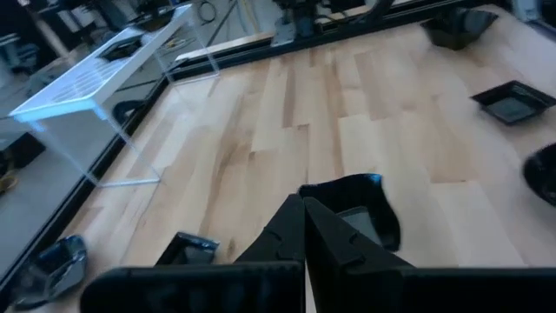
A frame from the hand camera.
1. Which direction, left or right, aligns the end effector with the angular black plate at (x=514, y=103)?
From what I can see, right.
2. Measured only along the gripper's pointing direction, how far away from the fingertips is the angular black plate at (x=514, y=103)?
Looks like 24.9 cm.
